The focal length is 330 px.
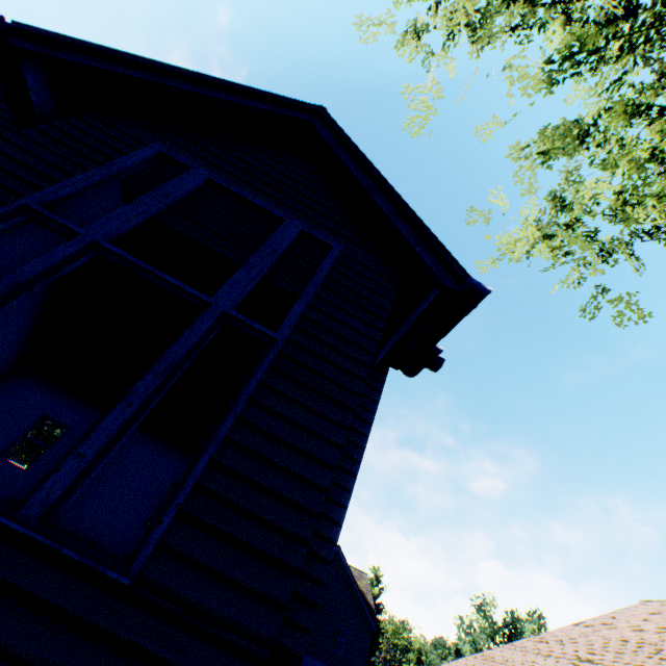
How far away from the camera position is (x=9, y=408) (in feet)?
36.7

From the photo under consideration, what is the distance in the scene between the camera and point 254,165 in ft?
14.4

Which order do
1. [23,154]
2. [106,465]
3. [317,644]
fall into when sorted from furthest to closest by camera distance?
[317,644] → [106,465] → [23,154]

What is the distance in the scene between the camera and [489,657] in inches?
382

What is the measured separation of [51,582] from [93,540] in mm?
210

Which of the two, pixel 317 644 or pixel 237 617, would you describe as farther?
pixel 317 644

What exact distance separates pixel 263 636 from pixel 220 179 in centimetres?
417

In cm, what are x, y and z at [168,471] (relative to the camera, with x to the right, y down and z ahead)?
(-580, 489, 1172)

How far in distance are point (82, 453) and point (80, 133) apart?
350cm

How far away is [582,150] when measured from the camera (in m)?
6.01

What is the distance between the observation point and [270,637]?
69.8 inches

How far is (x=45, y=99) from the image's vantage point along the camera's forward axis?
12.0ft

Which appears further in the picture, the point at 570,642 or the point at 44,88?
the point at 570,642

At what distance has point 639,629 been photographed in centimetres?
845

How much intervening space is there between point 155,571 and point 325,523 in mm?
1815

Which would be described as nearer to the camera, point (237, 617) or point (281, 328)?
point (237, 617)

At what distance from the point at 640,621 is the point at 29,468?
59.1 ft

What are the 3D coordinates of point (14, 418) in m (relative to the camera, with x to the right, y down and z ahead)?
(-10.60, 2.85, 11.07)

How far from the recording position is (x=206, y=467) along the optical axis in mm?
2135

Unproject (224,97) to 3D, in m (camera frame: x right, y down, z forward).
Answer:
(-1.33, -2.89, 4.08)

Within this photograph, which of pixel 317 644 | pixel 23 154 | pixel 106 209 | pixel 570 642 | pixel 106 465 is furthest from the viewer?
pixel 317 644

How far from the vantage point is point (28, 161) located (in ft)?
10.2

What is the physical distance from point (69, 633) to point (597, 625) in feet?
43.9
